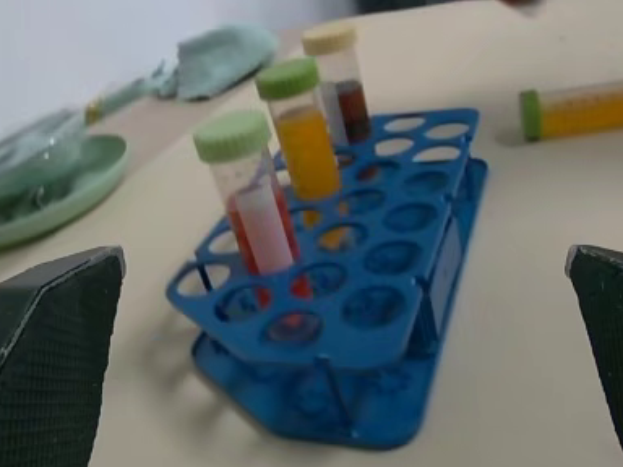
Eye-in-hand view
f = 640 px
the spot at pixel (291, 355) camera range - 25.1 centimeters
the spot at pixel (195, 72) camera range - 77.0 centimeters
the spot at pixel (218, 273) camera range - 35.0 centimeters
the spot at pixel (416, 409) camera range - 26.4 centimeters
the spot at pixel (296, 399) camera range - 28.6 centimeters
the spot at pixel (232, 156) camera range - 27.2 centimeters
